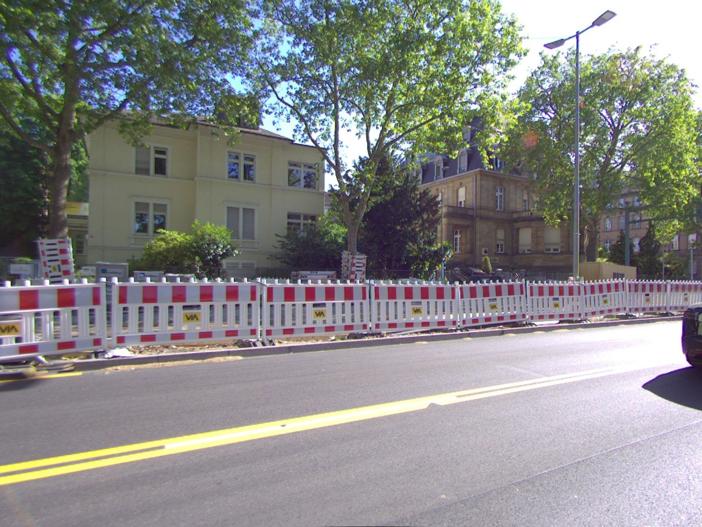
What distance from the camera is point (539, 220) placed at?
1578 inches

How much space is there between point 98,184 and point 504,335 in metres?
25.5

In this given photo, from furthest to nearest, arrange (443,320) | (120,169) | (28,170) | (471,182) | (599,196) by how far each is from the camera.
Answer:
(28,170) → (471,182) → (599,196) → (120,169) → (443,320)

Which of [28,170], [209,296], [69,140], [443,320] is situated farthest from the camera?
[28,170]

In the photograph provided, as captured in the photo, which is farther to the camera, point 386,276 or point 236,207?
point 386,276

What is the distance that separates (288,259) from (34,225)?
1818 inches

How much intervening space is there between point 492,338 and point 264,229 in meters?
22.6

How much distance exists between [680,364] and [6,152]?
7062 cm

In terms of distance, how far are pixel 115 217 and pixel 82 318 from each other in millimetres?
12082

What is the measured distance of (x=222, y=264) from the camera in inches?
1103

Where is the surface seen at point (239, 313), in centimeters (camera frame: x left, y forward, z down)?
(472, 1874, 207)

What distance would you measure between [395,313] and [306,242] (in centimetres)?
1066

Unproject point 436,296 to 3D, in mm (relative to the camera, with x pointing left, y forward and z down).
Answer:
(-1887, 9357, 689)

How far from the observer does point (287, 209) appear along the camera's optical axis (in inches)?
1193

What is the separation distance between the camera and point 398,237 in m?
28.8

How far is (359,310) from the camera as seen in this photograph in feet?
64.2

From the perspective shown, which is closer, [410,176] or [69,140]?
[69,140]

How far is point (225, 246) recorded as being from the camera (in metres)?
24.2

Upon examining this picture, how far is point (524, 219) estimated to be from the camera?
1613 inches

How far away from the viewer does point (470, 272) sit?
87.1 ft

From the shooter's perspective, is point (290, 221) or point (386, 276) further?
point (290, 221)

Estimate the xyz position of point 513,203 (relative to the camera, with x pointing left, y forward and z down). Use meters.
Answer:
(-16.46, 42.86, -5.80)

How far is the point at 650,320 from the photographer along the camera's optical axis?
12.2m
